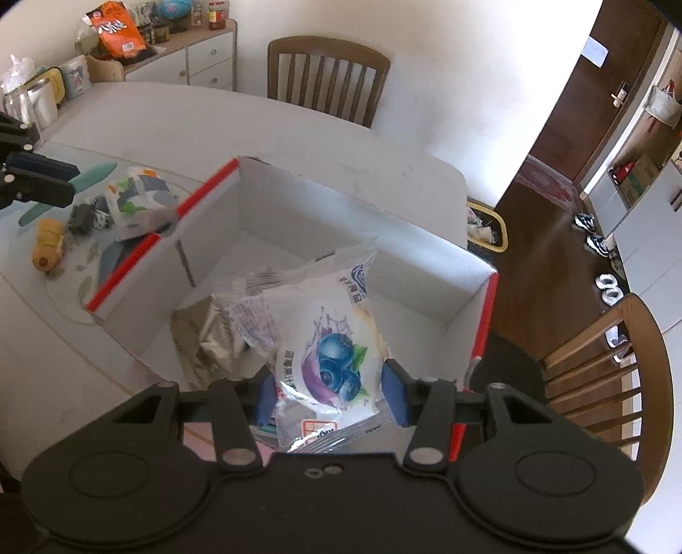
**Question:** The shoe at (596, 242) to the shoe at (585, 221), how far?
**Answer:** Roughly 0.210 m.

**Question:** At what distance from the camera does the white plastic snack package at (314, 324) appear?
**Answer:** Roughly 0.127 m.

